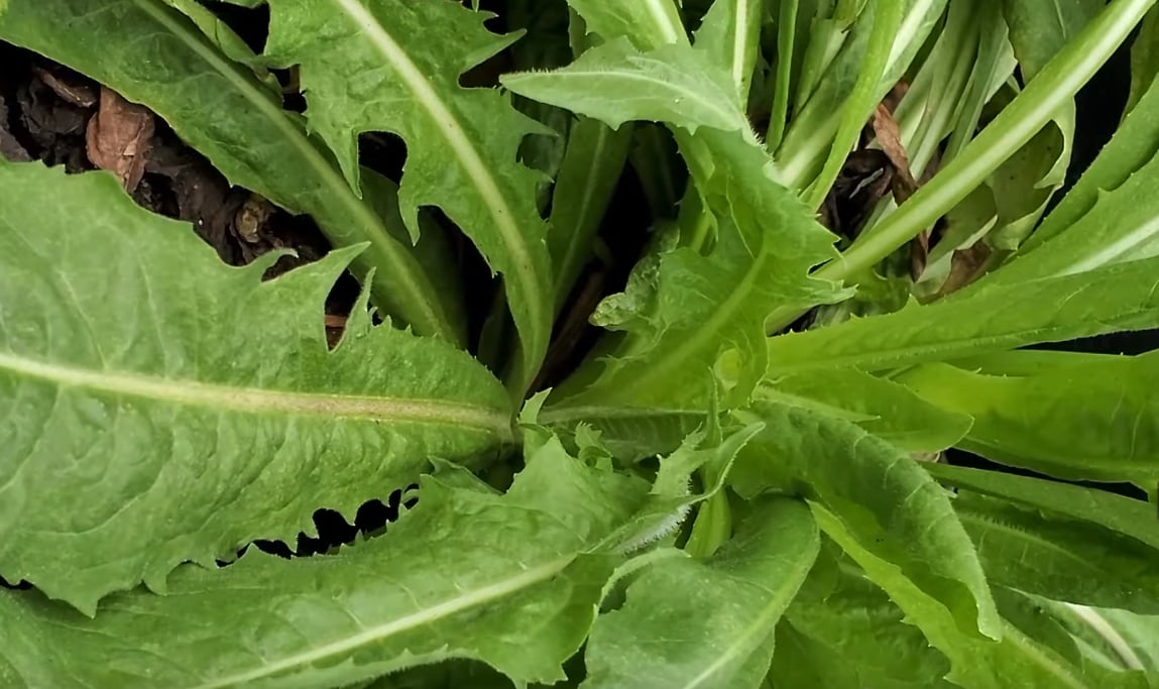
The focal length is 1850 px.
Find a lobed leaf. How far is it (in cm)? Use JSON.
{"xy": [877, 509], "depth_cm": 32.0}
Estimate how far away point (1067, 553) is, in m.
0.362
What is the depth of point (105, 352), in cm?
29.8
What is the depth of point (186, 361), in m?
0.308
